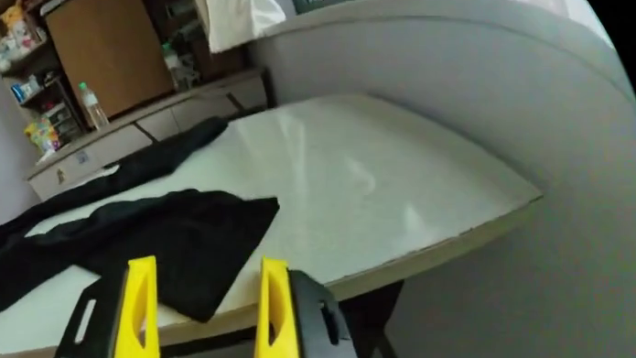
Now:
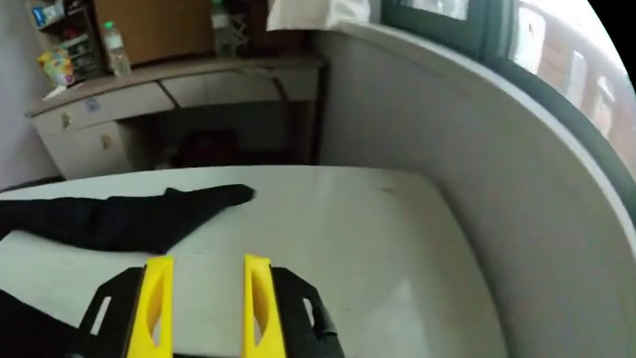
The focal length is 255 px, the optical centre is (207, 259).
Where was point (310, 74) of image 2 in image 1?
[256, 82]
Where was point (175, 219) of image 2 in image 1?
[177, 149]
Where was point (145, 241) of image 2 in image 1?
[157, 167]
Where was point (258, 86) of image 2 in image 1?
[217, 105]
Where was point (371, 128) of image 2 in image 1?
[314, 95]
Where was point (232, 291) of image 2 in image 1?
[234, 163]
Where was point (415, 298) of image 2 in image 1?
[374, 130]
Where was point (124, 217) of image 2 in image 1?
[137, 164]
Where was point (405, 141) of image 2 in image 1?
[339, 84]
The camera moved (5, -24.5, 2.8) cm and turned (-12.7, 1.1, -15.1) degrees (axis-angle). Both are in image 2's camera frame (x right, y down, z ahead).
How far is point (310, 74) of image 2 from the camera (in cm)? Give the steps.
Same point in image 1: (256, 82)
Lens distortion: too large to triangulate
Depth ≈ 89.2 cm
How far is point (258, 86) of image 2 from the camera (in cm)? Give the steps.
Same point in image 1: (217, 105)
Lens distortion: too large to triangulate
Depth ≈ 97.3 cm
